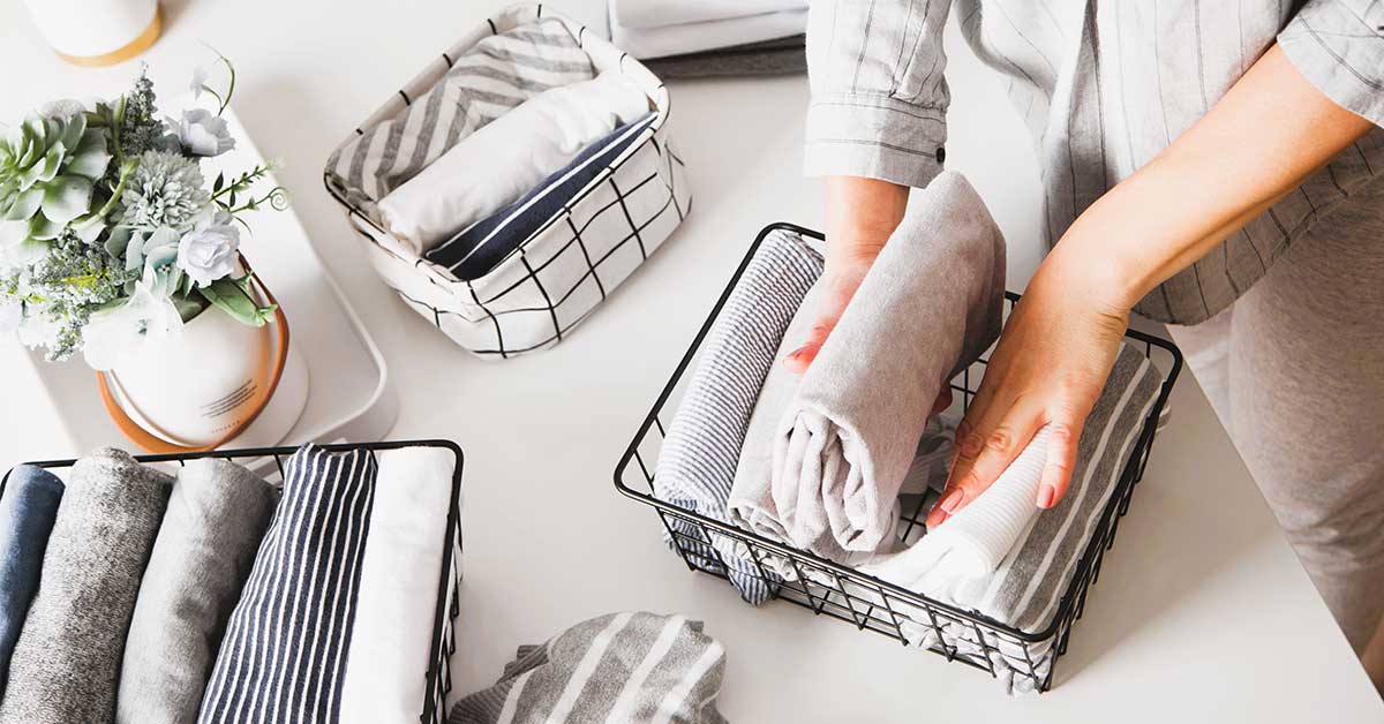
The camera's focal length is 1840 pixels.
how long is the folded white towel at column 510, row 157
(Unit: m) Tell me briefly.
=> Roughly 0.20 metres at its longest.
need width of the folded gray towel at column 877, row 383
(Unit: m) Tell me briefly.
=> It's about 0.09 metres across.
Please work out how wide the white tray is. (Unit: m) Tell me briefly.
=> Looks like 0.23 metres.
